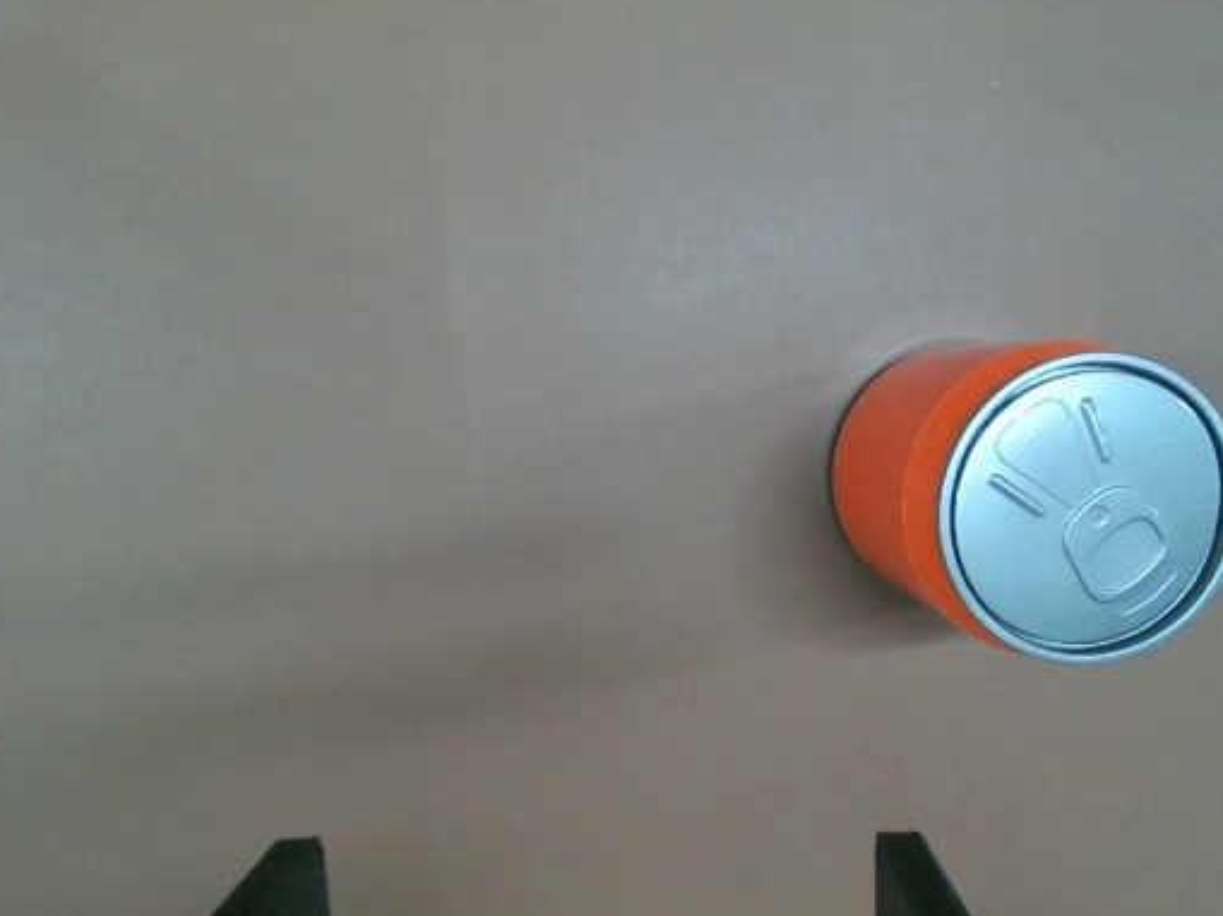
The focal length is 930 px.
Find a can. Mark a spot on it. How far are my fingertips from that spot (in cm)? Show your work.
Where the fingertips would meet: at (603, 847), depth ≈ 16.4 cm
Can: at (1046, 486), depth ≈ 48.3 cm
Ahead = object depth - fingertip depth = 48.3 - 16.4 = 31.9 cm
Right of the fingertips ≈ 21.0 cm
Down from the fingertips ≈ -7.1 cm
Distance = sqrt(ahead^2 + right^2 + down^2) = sqrt(31.9^2 + 21.0^2 + (-7.1)^2) = 38.8 cm
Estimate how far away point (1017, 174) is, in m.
0.654
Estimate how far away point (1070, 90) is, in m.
0.646
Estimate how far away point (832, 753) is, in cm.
71.4
